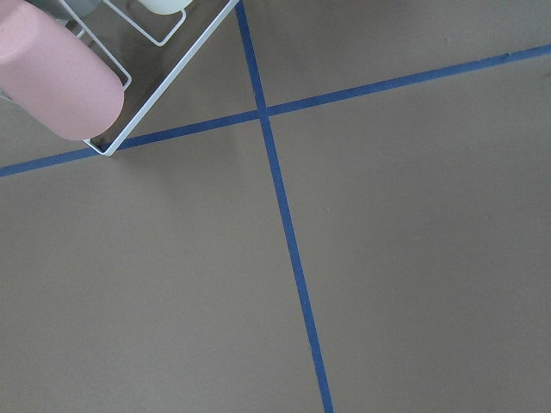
**Question:** Compare the depth of the point at (48, 89) and the point at (393, 126); which is closer to the camera?
**Answer:** The point at (48, 89).

**Question:** Does the point at (101, 51) fall at a range of less than 20 cm from the camera? Write 1 for yes and 0 for no.
**Answer:** 0

**Question:** At what distance from the camera does the point at (433, 102) appear?
**Answer:** 42.1 cm.

**Question:** how far away is the point at (537, 332) from the camera in this shot
**Answer:** 41.8 cm.

**Question:** How far is the point at (48, 89) to the point at (201, 226)?
**Answer:** 18.9 cm.

**Question:** what depth is the point at (349, 81) at
**Answer:** 42.3 cm.

